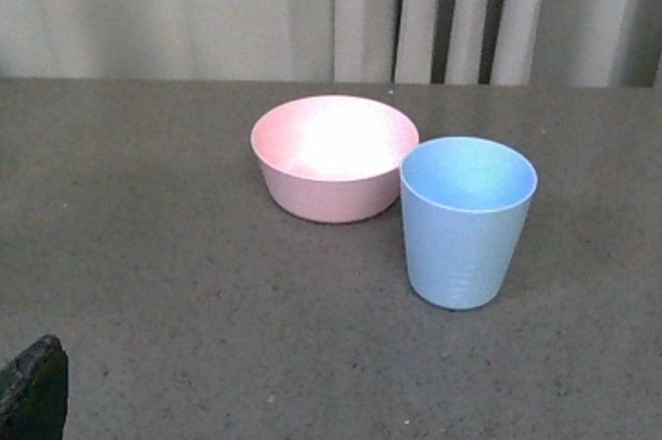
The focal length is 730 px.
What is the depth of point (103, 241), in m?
0.503
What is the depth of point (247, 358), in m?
0.408
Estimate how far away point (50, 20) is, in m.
0.696
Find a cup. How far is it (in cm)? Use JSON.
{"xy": [470, 188], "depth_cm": 45.1}
